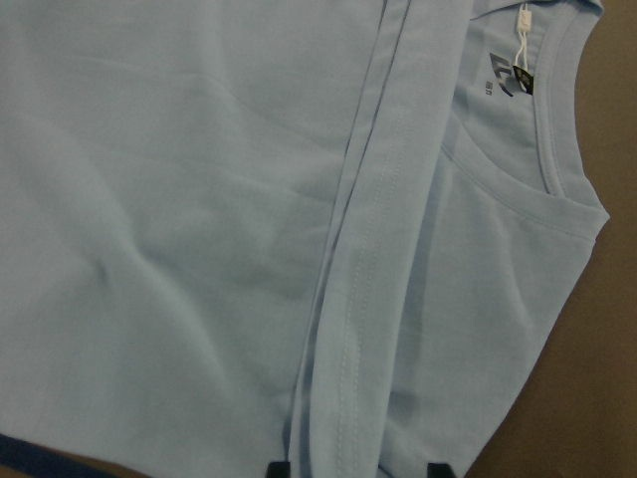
As seen in the photo, which lies farther from the camera: point [471, 180] or point [241, 451]?

Point [471, 180].

what depth is point [261, 95] at
Roughly is fine.

26cm.

What's the camera's distance to point [110, 121]? Roughly is fine.

25cm.

Point [173, 200] — depth? Roughly is fine.

23cm.

Estimate the distance from the camera to point [382, 146]. Roughly is fine.

25cm.

From this vantage point, how far off is point [128, 200]? Roughly is fine.

23cm.

